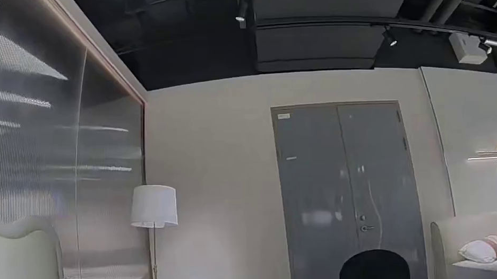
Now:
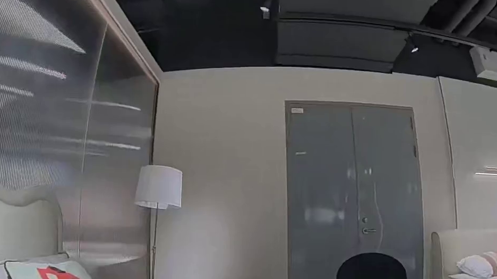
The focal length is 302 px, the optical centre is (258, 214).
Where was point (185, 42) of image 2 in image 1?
[165, 59]
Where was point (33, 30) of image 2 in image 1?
[14, 61]
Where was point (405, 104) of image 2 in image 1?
[390, 98]
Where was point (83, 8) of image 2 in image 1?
[61, 36]
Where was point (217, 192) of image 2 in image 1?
[212, 206]
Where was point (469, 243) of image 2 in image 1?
[469, 229]
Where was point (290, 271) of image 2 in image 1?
[293, 277]
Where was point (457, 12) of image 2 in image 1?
[432, 1]
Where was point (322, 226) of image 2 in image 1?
[320, 229]
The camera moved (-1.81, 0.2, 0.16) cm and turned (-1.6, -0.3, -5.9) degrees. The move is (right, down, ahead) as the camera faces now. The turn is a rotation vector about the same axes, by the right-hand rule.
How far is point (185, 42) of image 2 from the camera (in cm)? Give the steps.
Match in image 1: (165, 59)
Lens distortion: too large to triangulate
Depth ≈ 315.7 cm
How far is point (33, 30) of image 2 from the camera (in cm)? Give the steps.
Match in image 1: (14, 61)
Lens distortion: too large to triangulate
Depth ≈ 110.6 cm
